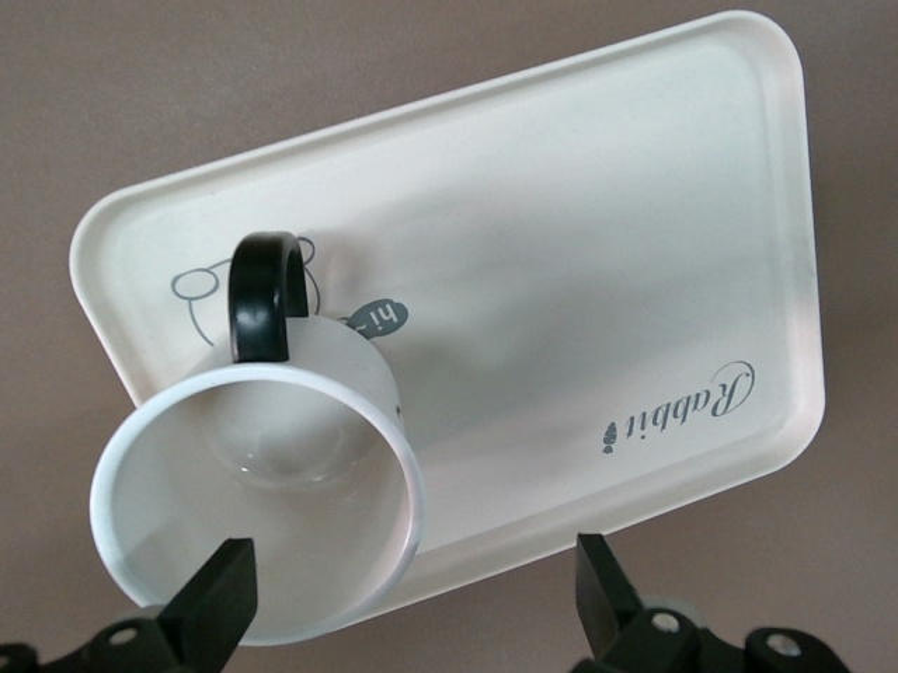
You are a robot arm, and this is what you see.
(1) Within 1.4 inches, is the end effector aimed at the white cup?
Options: No | Yes
Solution: No
(2) TCP to the cream tray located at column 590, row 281, side/vertical/depth components?
Options: right: 2.8 inches; up: 3.2 inches; forward: 3.6 inches | left: 2.8 inches; up: 3.2 inches; forward: 3.6 inches | right: 2.8 inches; down: 3.2 inches; forward: 3.6 inches | left: 2.8 inches; down: 3.2 inches; forward: 3.6 inches
Solution: right: 2.8 inches; up: 3.2 inches; forward: 3.6 inches
(3) Please state the horizontal and vertical adjustment that aligns the gripper's axis with the black loop handle.
Options: left: 1.7 inches; down: 3.0 inches | left: 1.7 inches; up: 3.0 inches | right: 1.7 inches; up: 3.0 inches | right: 1.7 inches; down: 3.0 inches
Solution: left: 1.7 inches; up: 3.0 inches
(4) What advance is still needed to bring the fingertips level with the white cup?
Options: 5.7 inches | 3.1 inches
Solution: 3.1 inches
